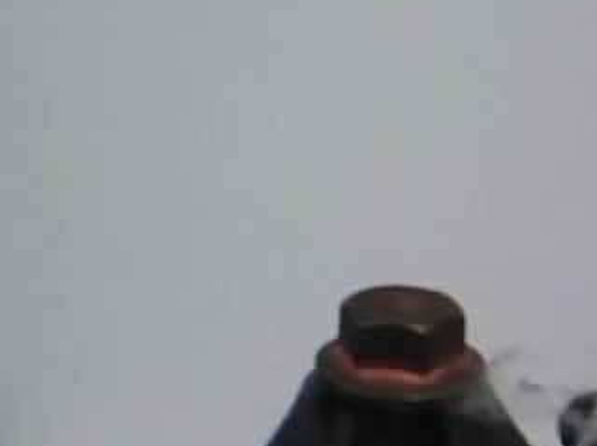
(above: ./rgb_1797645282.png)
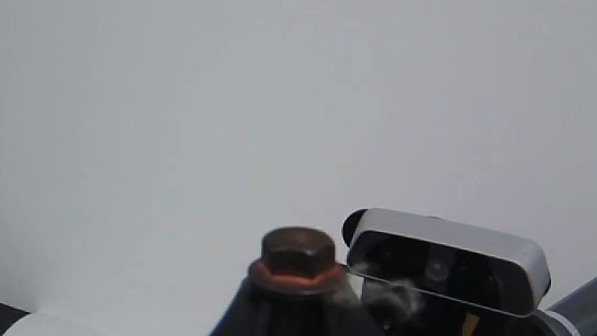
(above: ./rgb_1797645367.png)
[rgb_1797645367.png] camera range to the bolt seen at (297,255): 10.2 centimeters.
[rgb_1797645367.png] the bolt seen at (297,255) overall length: 1.5 centimeters.
